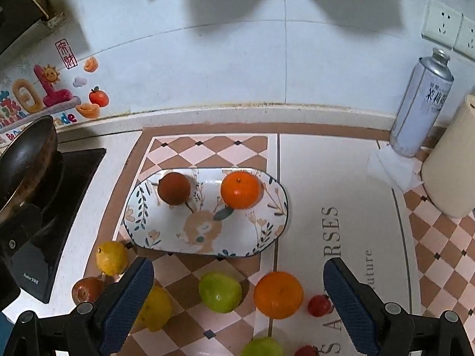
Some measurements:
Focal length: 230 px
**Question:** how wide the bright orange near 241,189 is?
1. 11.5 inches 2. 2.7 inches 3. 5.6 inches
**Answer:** 2

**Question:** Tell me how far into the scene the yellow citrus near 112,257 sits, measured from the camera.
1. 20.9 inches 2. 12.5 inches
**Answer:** 2

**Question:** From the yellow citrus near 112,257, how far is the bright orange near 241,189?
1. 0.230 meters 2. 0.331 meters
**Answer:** 1

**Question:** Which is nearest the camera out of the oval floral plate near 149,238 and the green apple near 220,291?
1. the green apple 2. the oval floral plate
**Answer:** 1

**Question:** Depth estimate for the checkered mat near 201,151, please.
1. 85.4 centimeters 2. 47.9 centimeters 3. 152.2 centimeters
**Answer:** 2

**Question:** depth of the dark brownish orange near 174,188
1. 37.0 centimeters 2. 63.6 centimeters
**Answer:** 1

